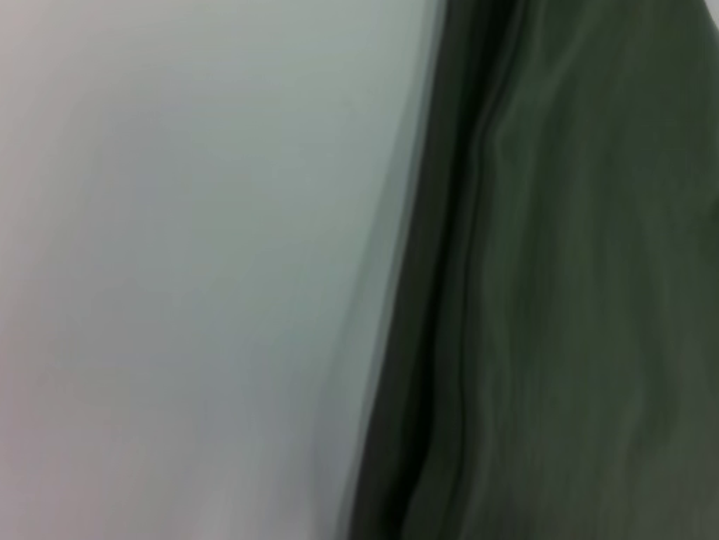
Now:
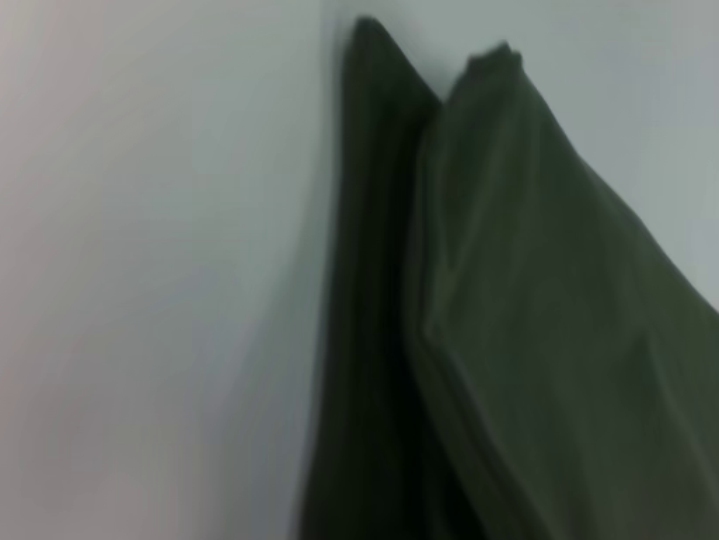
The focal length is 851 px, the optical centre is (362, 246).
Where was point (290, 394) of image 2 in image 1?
[387, 166]
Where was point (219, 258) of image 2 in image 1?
[329, 8]
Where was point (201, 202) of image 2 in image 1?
out of view
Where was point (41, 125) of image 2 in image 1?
out of view
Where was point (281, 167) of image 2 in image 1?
out of view
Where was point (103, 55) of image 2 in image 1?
out of view
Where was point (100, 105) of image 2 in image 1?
out of view
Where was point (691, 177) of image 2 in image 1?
out of view
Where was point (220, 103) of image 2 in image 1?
out of view
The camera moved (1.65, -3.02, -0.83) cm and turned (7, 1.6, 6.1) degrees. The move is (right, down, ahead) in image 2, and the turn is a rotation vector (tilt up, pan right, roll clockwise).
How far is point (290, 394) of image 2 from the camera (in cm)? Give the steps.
Same point in image 1: (387, 166)
Lens distortion: small
With the camera's turn undone = (387, 166) rotated by (-7, -1.6, -6.1) degrees = (360, 269)
Parallax in y = 269 − 394 = -125 px
Pixels from centre = 269 − 246 = 23 px
Depth = (focal length × move down − pixels from centre × move ahead) / parallax = (851 × (-3.02) − 23 × (-0.83)) / (-125) = (-2570.02 − (-19.09)) / (-125) = -2550.93 / (-125) = 20.4 cm
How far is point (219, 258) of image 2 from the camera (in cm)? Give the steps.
Same point in image 1: (329, 8)
Lens distortion: small
With the camera's turn undone = (329, 8) rotated by (-7, -1.6, -6.1) degrees = (287, 122)
Parallax in y = 122 − 258 = -136 px
Pixels from centre = 122 − 246 = -124 px
Depth = (focal length × move down − pixels from centre × move ahead) / parallax = (851 × (-3.02) − (-124) × (-0.83)) / (-136) = (-2570.02 − 102.92) / (-136) = -2672.94 / (-136) = 19.7 cm
